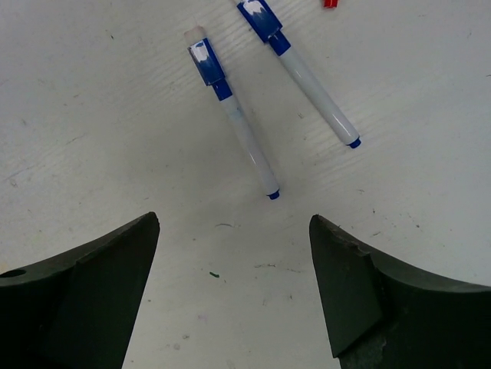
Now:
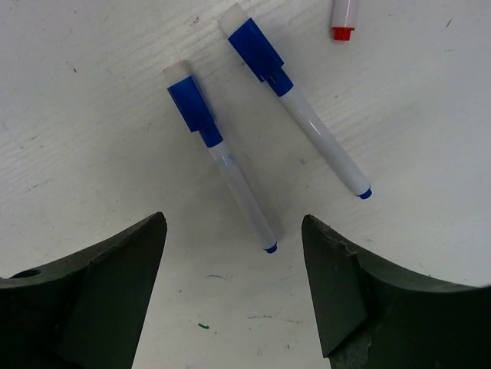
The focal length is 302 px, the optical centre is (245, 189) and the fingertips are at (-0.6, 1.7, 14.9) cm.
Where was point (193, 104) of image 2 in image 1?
[208, 61]
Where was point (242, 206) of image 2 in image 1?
[248, 155]
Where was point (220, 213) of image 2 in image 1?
[229, 163]
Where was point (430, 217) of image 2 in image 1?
[414, 168]
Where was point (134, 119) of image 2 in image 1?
[159, 78]
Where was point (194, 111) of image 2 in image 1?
[209, 67]
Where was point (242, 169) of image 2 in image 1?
[248, 122]
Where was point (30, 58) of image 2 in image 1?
[77, 27]
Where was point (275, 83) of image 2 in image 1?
[276, 44]
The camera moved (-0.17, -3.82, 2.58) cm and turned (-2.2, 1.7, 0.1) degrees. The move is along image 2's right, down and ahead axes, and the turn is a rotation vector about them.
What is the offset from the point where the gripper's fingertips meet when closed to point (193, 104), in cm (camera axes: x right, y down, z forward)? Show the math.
Same point in image 1: (208, 61)
Lens distortion: small
Without the rotation = (208, 61) rotated by (2.2, -1.7, -0.1) degrees = (198, 47)
Disparity in y = 47 - 104 = -57 px
Pixels from centre = 47 - 189 = -142 px
Depth = (focal length * move down - pixels from centre * move ahead) / disparity = (302 * (-3.82) - (-142) * 2.58) / (-57) = (-1153.64 - (-366.36)) / (-57) = -787.28 / (-57) = 13.8 cm
Right of the camera = (x - centre x) * depth / focal length = (193 - 245) * 13.8 / 302 = -2.4 cm
Down from the camera = (y - centre y) * depth / focal length = (104 - 189) * 13.8 / 302 = -3.9 cm
Offset = (right, down, depth) - fingertips = (-2.4, -3.9, 13.8) - (-0.6, 1.7, 14.9) = (-1.8, -5.6, -1.1) cm
Would closing now pinch that exact spot? no
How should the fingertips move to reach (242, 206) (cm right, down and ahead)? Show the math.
Same point in image 1: (248, 155)
Lens distortion: small
Without the rotation = (248, 155) rotated by (2.2, -1.7, -0.1) degrees = (239, 143)
Disparity in y = 143 - 206 = -63 px
Pixels from centre = 143 - 189 = -46 px
Depth = (focal length * move down - pixels from centre * move ahead) / disparity = (302 * (-3.82) - (-46) * 2.58) / (-63) = (-1153.64 - (-118.68)) / (-63) = -1034.96 / (-63) = 16.4 cm
Right of the camera = (x - centre x) * depth / focal length = (242 - 245) * 16.4 / 302 = -0.2 cm
Down from the camera = (y - centre y) * depth / focal length = (206 - 189) * 16.4 / 302 = 0.9 cm
Offset = (right, down, depth) - fingertips = (-0.2, 0.9, 16.4) - (-0.6, 1.7, 14.9) = (0.4, -0.8, 1.5) cm
Would closing now pinch that exact spot? maybe
